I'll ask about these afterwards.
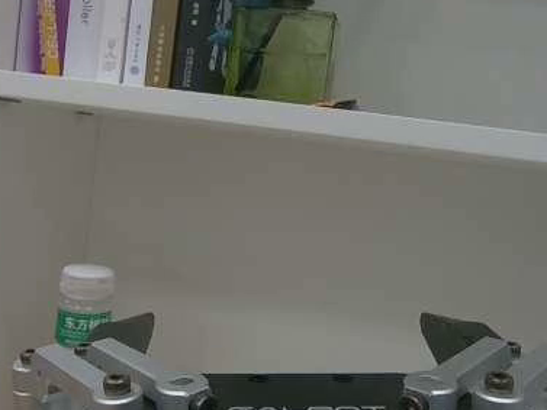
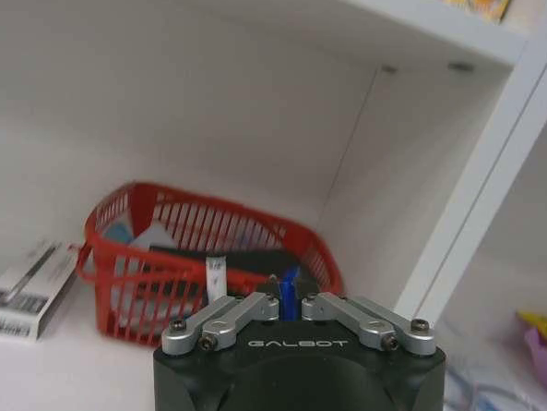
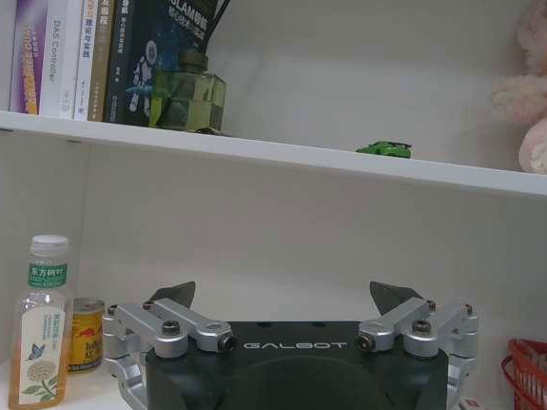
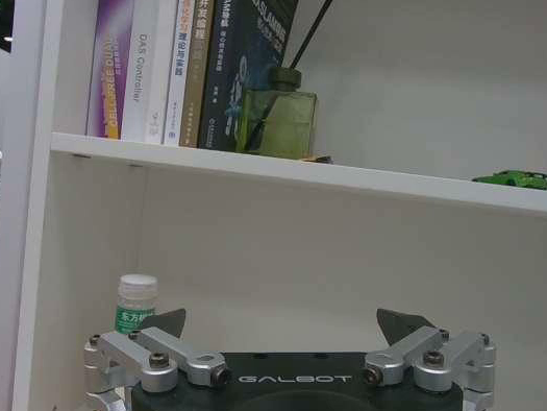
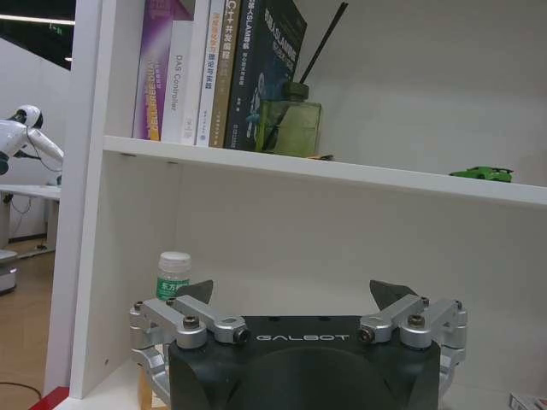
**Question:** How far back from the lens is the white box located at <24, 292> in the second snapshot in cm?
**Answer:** about 34 cm

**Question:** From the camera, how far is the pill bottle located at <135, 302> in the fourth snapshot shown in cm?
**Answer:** about 42 cm

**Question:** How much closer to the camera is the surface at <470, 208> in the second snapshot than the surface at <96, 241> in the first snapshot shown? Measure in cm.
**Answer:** 40 cm

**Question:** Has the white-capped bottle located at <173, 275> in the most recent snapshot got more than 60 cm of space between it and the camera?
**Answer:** nope

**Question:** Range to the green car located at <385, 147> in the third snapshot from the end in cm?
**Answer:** about 42 cm

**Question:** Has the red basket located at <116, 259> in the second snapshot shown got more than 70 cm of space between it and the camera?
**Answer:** nope

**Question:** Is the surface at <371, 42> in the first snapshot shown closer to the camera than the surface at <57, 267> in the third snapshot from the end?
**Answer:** nope

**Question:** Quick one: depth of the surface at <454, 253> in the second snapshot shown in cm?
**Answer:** about 26 cm

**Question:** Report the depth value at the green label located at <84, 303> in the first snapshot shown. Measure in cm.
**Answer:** about 43 cm

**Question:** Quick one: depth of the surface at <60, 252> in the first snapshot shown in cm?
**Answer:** about 59 cm

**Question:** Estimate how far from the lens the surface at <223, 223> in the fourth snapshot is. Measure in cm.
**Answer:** about 63 cm

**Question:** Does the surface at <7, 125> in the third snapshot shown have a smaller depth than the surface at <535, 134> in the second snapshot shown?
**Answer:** nope

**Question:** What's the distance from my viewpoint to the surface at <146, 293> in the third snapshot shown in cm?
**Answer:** about 65 cm

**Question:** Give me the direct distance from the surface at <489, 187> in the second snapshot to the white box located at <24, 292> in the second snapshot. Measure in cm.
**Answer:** about 41 cm

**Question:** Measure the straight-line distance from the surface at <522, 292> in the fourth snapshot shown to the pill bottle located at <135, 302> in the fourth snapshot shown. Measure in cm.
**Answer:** about 53 cm

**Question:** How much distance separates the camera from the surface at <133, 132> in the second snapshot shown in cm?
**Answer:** about 44 cm

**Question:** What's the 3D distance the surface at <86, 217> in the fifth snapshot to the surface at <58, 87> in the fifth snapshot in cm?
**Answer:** about 464 cm

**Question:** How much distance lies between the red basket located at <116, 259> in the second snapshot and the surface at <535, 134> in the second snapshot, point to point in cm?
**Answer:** about 32 cm

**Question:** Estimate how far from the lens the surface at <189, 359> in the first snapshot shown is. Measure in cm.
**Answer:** about 65 cm

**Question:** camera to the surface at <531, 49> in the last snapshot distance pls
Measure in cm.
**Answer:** about 55 cm

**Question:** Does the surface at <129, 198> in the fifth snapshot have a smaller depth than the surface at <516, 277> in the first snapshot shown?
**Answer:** yep

